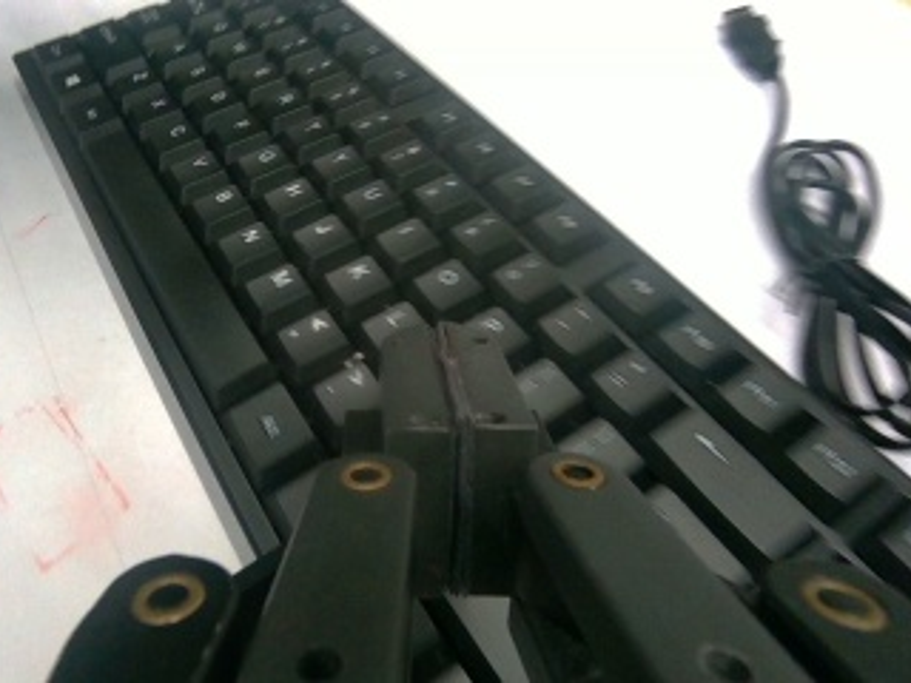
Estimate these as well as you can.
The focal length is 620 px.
Next, the distance between the keyboard near (325, 214) and the space bar near (234, 371). [cm] ~5.6 cm
What's the grasp width for the space bar, in cm? ~1.6 cm
How far is the keyboard from where the picture was taken, in cm? ~18.0 cm
